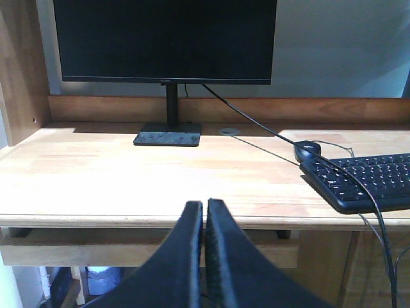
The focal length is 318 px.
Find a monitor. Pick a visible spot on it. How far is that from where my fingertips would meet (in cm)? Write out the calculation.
Where the fingertips would meet: pixel (207, 222), depth ≈ 12.0 cm
Monitor: pixel (166, 39), depth ≈ 78.8 cm
Forward = object depth − fingertip depth = 78.8 − 12.0 = 66.8 cm
Right of the fingertips ≈ -10.1 cm
Down from the fingertips ≈ -28.6 cm
Total distance = √(forward² + right² + down²) = √(66.8² + (-10.1)² + (-28.6)²) = 73.4 cm
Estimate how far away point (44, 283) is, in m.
1.060
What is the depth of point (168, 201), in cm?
57.5
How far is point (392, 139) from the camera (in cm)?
89.3
